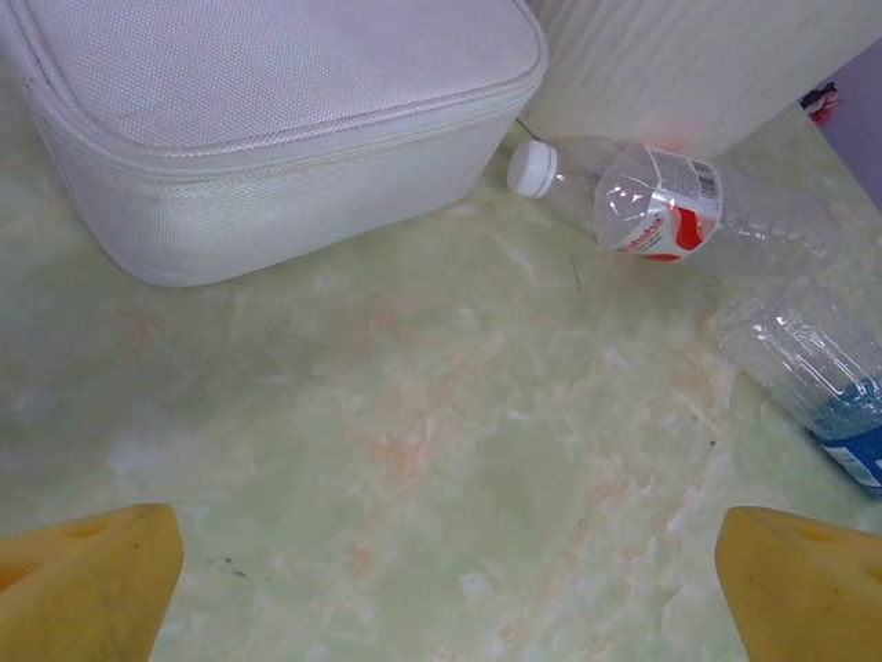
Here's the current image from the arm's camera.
[INFO] fingertip-to-red-label bottle at pixel <659, 211> distance: 27.1 cm
